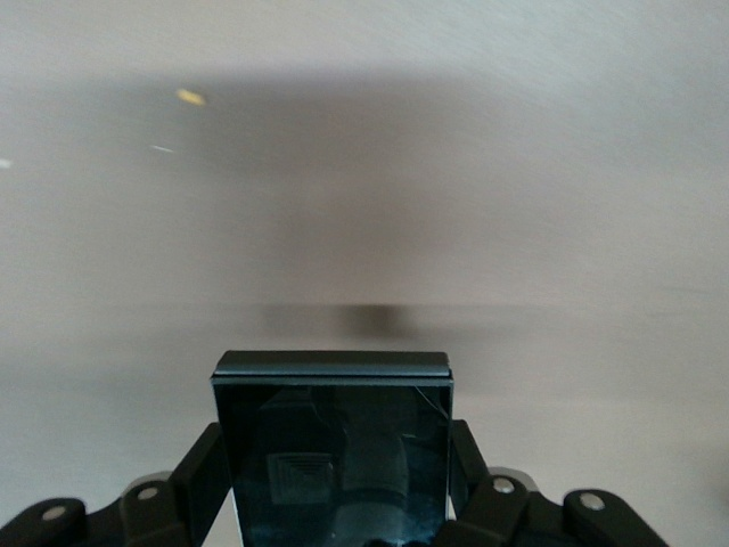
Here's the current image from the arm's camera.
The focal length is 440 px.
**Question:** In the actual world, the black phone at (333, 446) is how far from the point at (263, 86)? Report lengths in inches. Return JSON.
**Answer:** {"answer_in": 4.7}

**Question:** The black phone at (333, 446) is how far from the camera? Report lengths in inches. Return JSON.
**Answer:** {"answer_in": 5.3}

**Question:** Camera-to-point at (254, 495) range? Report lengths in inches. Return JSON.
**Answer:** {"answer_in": 5.7}

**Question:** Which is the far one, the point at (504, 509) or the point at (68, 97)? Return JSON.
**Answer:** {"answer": "point at (68, 97)"}

